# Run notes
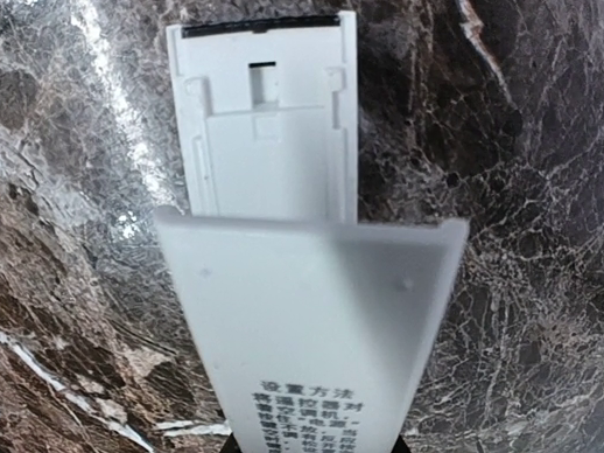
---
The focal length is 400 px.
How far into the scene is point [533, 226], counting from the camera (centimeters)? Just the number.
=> 10
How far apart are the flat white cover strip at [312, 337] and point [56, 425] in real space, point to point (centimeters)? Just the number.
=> 15
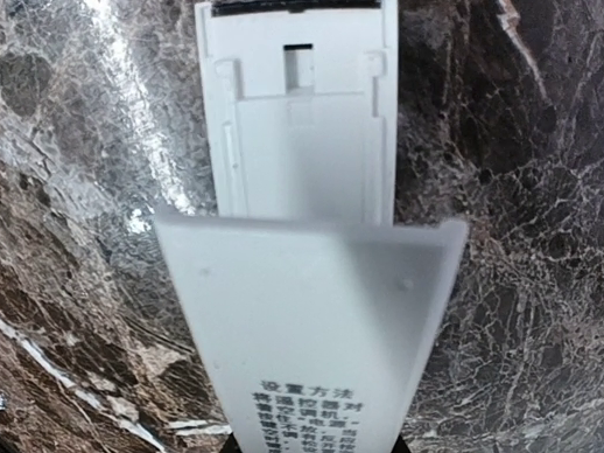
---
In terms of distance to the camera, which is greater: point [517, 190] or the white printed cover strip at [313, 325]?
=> point [517, 190]
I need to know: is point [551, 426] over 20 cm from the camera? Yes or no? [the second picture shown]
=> No.
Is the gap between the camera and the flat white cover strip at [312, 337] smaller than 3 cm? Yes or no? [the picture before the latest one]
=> No.
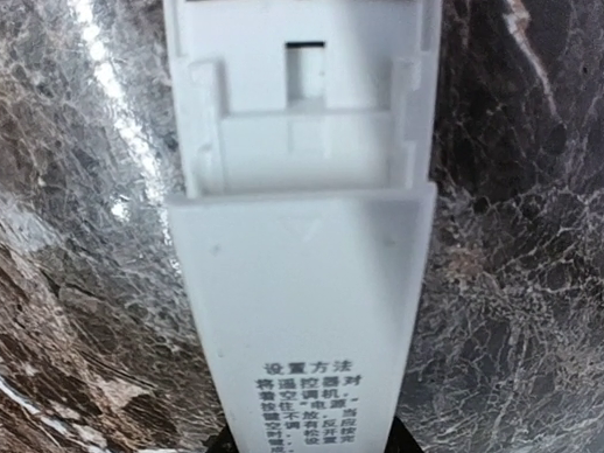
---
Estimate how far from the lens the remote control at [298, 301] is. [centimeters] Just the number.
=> 4
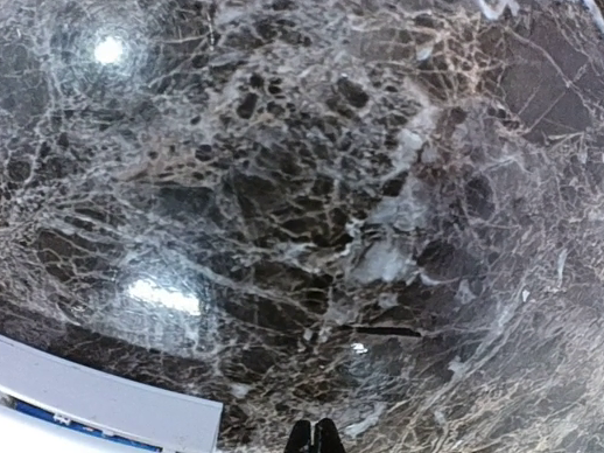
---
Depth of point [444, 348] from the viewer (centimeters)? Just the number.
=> 10
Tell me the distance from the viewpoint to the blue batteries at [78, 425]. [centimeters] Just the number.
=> 8
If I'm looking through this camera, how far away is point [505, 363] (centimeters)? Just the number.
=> 10
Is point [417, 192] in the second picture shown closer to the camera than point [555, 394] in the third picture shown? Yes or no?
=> Yes.
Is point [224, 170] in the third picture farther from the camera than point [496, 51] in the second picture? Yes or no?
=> No.
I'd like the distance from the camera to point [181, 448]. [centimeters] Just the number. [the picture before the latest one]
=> 11
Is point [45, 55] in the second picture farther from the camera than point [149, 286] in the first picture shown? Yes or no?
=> No.
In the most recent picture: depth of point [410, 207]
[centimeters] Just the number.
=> 9
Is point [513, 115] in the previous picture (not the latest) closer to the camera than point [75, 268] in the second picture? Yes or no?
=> Yes.
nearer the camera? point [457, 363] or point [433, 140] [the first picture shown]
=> point [433, 140]
